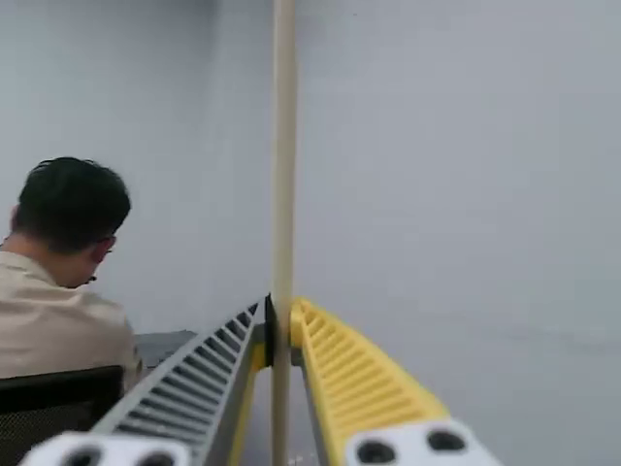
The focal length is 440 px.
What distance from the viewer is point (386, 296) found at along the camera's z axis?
1.045m

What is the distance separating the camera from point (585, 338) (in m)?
0.667

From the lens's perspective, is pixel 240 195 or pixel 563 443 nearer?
pixel 563 443

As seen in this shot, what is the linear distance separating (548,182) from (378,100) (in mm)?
484

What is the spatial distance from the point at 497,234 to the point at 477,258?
62 mm

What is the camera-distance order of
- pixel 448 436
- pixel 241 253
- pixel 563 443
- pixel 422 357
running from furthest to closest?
pixel 241 253 > pixel 422 357 > pixel 563 443 > pixel 448 436

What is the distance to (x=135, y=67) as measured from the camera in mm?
1566

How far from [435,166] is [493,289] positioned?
0.914 ft

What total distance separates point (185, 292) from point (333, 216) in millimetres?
725

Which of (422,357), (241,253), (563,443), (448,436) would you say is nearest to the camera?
(448,436)

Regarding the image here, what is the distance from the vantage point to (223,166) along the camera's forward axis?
1592 millimetres

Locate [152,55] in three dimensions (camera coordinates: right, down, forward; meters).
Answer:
(-0.526, -0.615, 1.586)

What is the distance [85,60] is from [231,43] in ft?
1.632

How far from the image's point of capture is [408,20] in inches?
39.71

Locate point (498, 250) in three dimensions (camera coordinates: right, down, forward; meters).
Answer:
(0.357, 0.042, 0.797)

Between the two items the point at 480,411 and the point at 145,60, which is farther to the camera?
the point at 145,60

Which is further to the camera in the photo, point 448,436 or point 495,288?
point 495,288

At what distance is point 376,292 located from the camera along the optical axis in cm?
107.0

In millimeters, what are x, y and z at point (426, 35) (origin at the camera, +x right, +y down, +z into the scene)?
(274, -416, 959)

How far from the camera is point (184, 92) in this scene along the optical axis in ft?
5.346

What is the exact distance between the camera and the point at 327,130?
1.244 metres

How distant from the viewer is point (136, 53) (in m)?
1.566

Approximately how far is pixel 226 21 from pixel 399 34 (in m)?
0.809
